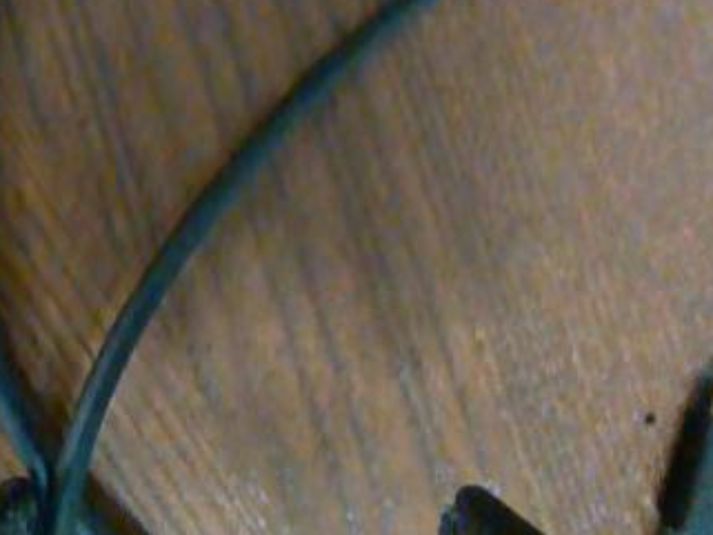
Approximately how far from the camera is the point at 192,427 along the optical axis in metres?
0.106

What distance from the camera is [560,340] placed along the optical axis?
0.134 meters

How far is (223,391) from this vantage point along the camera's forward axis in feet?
0.353

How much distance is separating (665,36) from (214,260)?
0.092 meters

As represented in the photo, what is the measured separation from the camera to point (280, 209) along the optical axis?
109mm

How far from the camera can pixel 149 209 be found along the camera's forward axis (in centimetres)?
10.0

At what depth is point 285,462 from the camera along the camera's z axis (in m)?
0.113

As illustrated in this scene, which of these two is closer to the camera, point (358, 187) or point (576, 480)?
point (358, 187)

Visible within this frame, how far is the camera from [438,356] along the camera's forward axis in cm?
12.3

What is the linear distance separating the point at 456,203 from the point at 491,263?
0.041ft

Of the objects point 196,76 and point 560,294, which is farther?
point 560,294

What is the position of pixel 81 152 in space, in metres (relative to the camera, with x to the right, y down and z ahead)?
(-0.038, -0.016, 0.095)

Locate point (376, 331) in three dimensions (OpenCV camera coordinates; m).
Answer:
(0.003, 0.010, 0.118)

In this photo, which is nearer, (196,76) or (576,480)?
(196,76)

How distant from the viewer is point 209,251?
0.343ft

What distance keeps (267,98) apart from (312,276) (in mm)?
28

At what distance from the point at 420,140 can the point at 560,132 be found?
0.089 feet

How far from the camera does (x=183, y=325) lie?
104mm

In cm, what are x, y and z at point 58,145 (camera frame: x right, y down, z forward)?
(-4.1, -1.7, 9.4)

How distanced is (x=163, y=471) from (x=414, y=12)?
8.1 centimetres

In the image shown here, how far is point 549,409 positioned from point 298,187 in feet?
0.203
